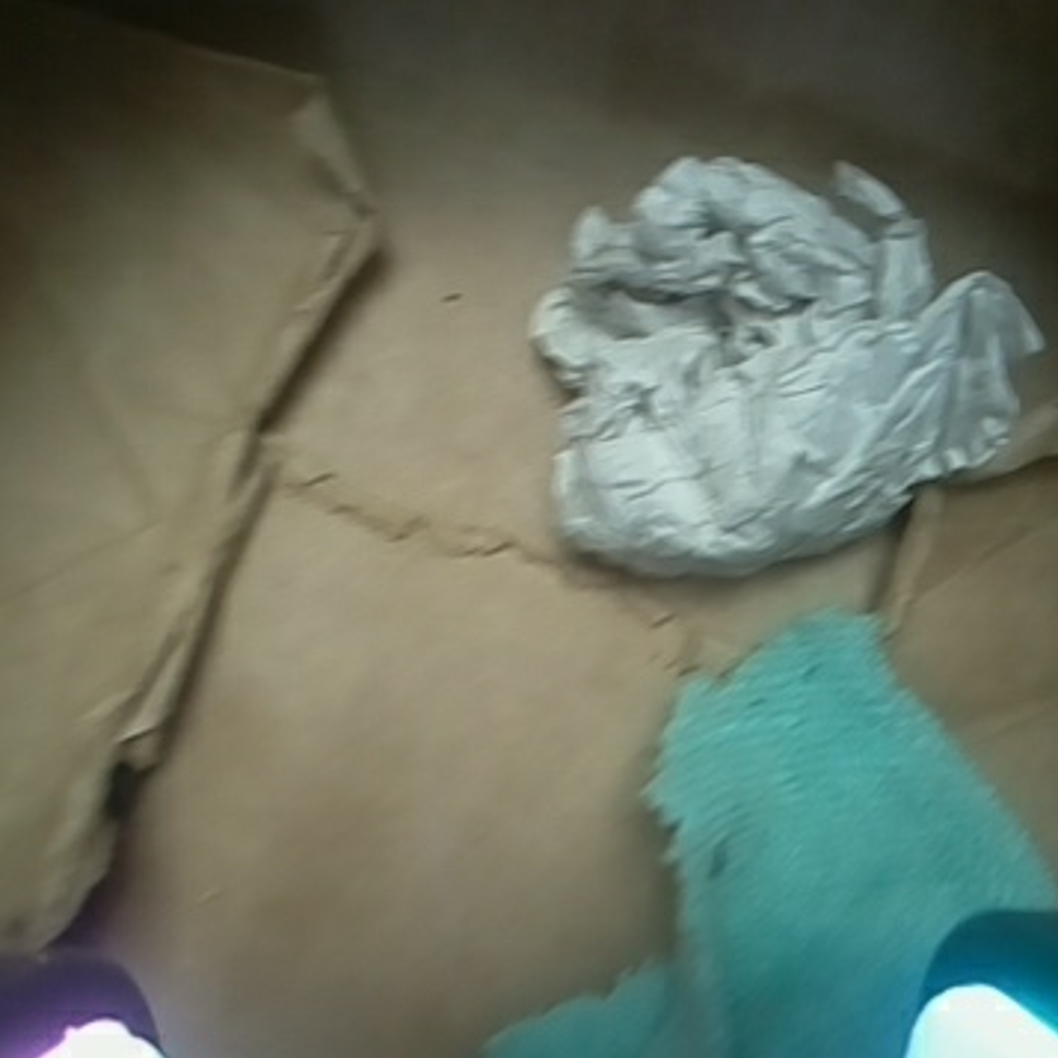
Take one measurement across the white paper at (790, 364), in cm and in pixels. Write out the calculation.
Real span ≈ 5.4 cm
Edges: (762, 166), (817, 553)
Apparent span = √((817 - 762)² + (553 - 166)²) = 391 px
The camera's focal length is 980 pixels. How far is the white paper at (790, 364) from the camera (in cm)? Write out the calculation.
Distance from the camera = focal length · real span / apparent span = 980 · 5.4 / 391 = 13.5 cm
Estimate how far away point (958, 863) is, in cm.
14.2
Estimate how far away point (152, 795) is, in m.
0.16
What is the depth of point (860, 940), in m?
0.14
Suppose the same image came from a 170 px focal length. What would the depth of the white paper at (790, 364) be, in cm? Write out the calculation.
Distance from the camera = focal length · real span / apparent span = 170 · 5.4 / 391 = 2.3 cm
